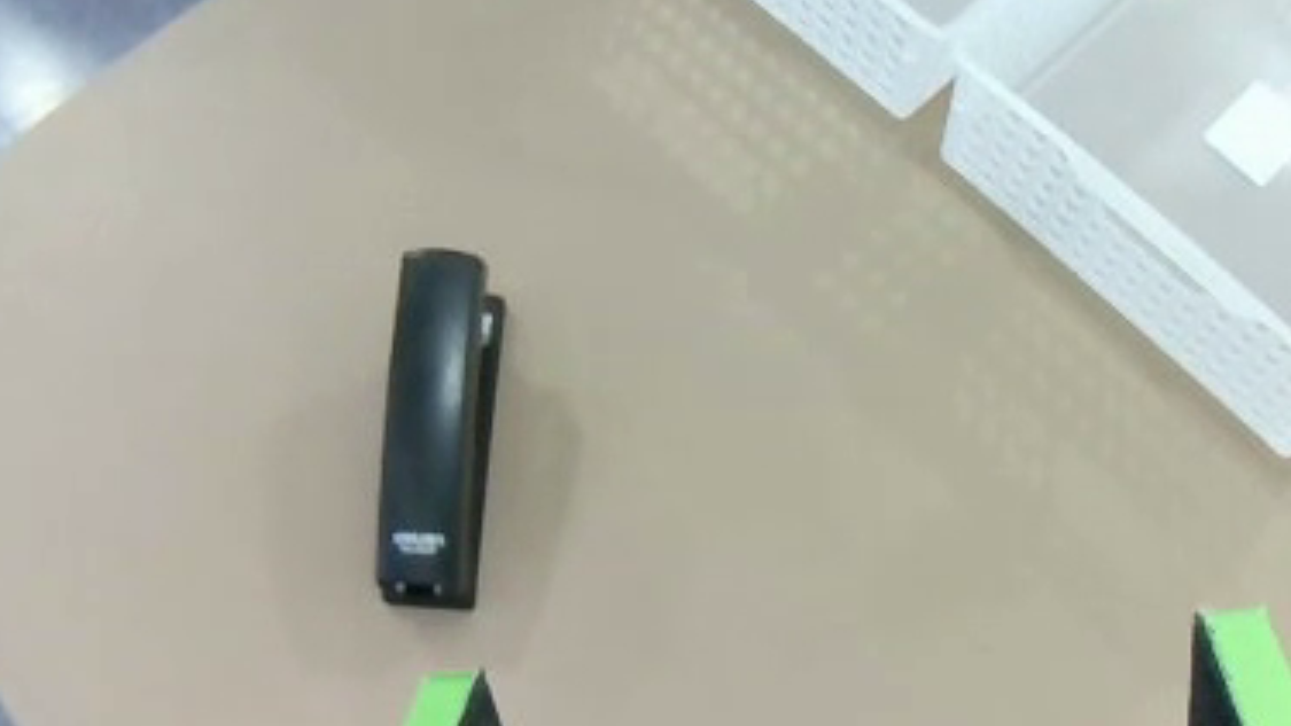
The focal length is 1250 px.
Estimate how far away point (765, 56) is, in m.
0.53
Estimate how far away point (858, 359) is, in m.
0.48
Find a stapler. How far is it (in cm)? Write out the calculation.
Pixel: (435, 418)
Opposite edges: (419, 607), (456, 251)
Apparent size = √((456 - 419)² + (607 - 251)²) = 358 px
Actual size ≈ 11.9 cm
Depth = focal length × actual size / apparent size = 1250 × 11.9 / 358 = 41.6 cm
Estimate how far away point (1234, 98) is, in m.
0.55
